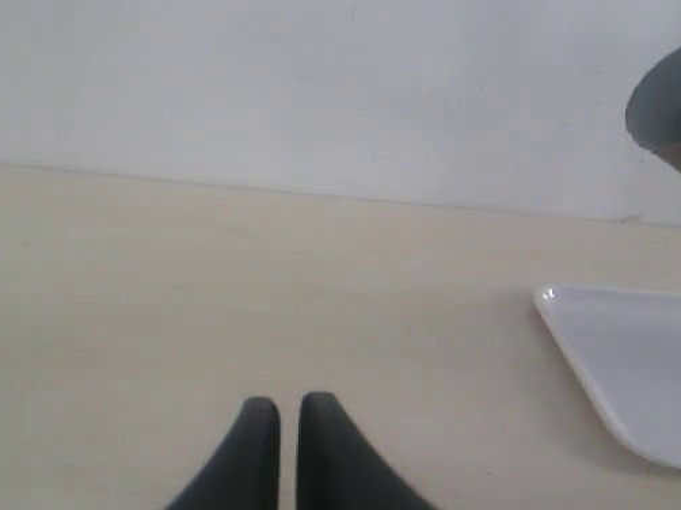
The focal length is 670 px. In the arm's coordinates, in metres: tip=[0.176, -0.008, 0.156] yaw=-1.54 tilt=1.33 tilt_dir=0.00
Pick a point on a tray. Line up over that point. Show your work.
Tray: at (659, 368)
Going straight down, the gripper lands: below the image
Gap right in the image ≈ 0.279 m
Gap up in the image ≈ 0.279 m
Image right, in the arm's axes = (cos(yaw), sin(yaw)) = (cos(-1.54), sin(-1.54)) = (0.031, -1.000)
Image up, in the arm's axes = (-sin(yaw), cos(yaw)) = (1.000, 0.031)
Move = gap right × image right + gap up × image up = 0.279 × (0.031, -1.000) + 0.279 × (1.000, 0.031) = (0.288, -0.270) m
New position = tip + move = (0.176, -0.008) + (0.288, -0.270) = (0.464, -0.278) m
Distance to move = √(0.288² + (-0.270)²) = 0.395 m
Lined up before the move (within 0.02 m)? 0.395 ≥ 0.02, so no
